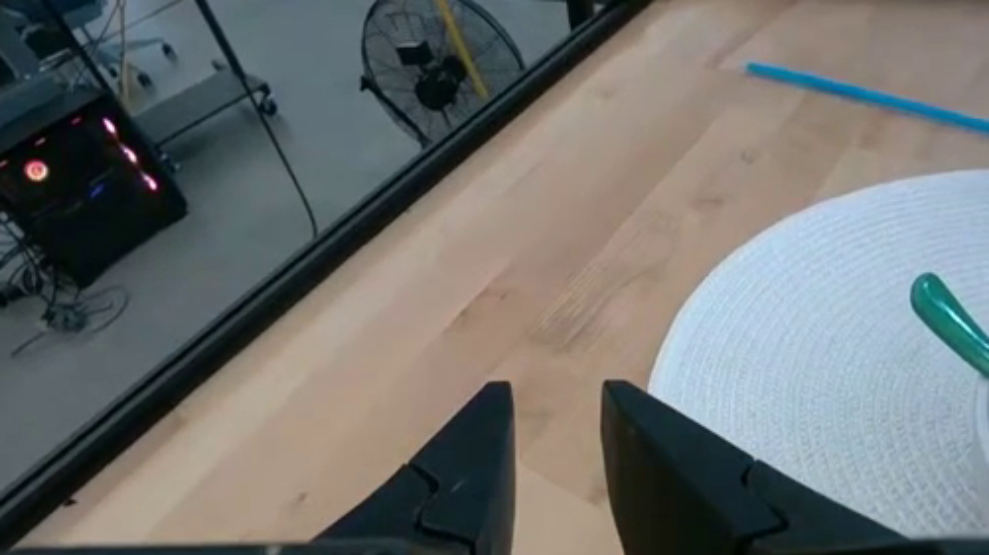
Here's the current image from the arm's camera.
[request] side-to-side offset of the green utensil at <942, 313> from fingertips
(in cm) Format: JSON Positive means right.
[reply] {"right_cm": 13.1}
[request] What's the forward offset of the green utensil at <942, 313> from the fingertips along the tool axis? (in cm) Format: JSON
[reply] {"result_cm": 8.9}
